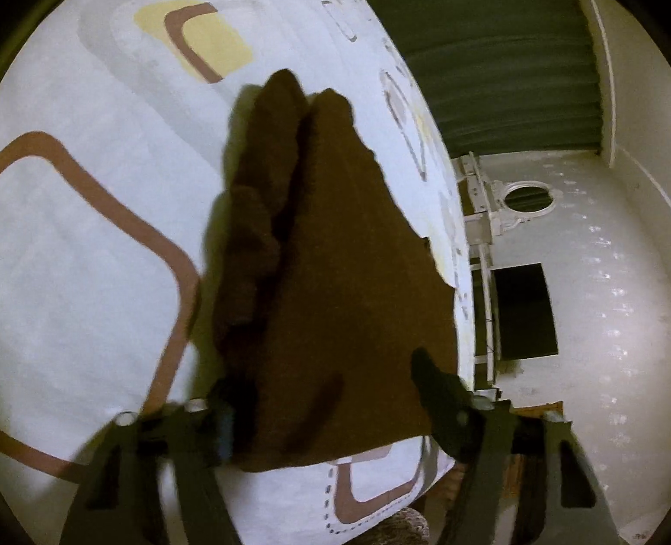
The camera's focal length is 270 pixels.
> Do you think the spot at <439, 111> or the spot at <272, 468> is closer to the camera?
the spot at <272, 468>
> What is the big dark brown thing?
It is a folded piece of cloth.
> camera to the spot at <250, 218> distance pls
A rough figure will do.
0.10 m
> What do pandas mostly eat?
Pandas mostly eat bamboo.
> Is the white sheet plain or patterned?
Patterned
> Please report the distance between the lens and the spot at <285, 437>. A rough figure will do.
0.09 m
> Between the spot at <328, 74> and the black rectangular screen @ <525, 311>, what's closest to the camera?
the spot at <328, 74>
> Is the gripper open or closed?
Open, fingers wide apart
